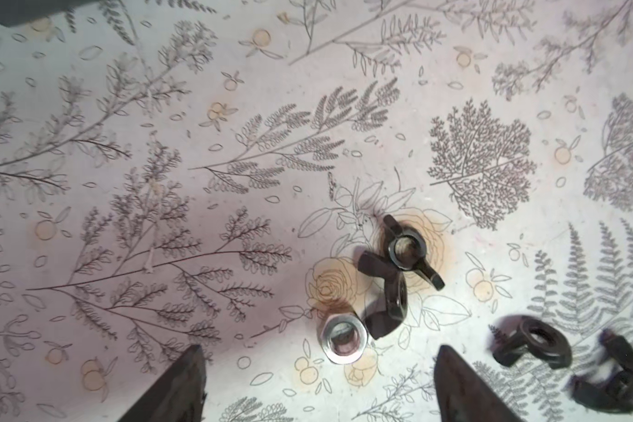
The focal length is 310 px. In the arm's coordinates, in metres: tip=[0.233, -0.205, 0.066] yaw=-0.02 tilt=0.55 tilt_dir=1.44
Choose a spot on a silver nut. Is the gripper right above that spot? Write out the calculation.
Silver nut: pixel (343, 337)
Where the gripper would land: (310, 305)
Offset right in the picture ≈ 0.016 m
Offset up in the picture ≈ -0.016 m
Picture right, in the arm's axes = (cos(yaw), sin(yaw)) = (cos(-0.02), sin(-0.02)) = (1.000, -0.020)
Picture up, in the arm's axes = (-sin(yaw), cos(yaw)) = (0.020, 1.000)
Move = offset right × picture right + offset up × picture up = 0.016 × (1.000, -0.020) + (-0.016) × (0.020, 1.000) = (0.016, -0.016) m
Goal = tip + move = (0.233, -0.205) + (0.016, -0.016) = (0.249, -0.221) m
Length of the move = √(0.016² + (-0.016)²) = 0.023 m
Lined up (within 0.02 m)? 0.023 ≥ 0.02, so no
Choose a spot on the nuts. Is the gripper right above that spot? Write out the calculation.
Nuts: pixel (407, 249)
Where the gripper would land: (310, 305)
Offset right in the picture ≈ 0.048 m
Offset up in the picture ≈ 0.025 m
Picture right, in the arm's axes = (cos(yaw), sin(yaw)) = (cos(-0.02), sin(-0.02)) = (1.000, -0.020)
Picture up, in the arm's axes = (-sin(yaw), cos(yaw)) = (0.020, 1.000)
Move = offset right × picture right + offset up × picture up = 0.048 × (1.000, -0.020) + 0.025 × (0.020, 1.000) = (0.049, 0.024) m
Goal = tip + move = (0.233, -0.205) + (0.049, 0.024) = (0.282, -0.181) m
Length of the move = √(0.049² + 0.024²) = 0.055 m
Lined up (within 0.02 m)? 0.055 ≥ 0.02, so no
